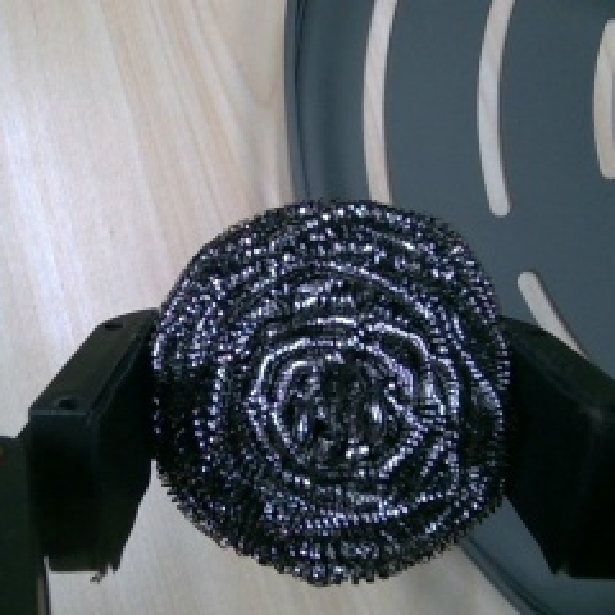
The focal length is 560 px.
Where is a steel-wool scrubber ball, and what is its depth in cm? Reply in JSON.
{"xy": [331, 365], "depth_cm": 6.7}
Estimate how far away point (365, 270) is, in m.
0.069
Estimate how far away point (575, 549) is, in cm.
6.5
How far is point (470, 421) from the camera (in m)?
0.068
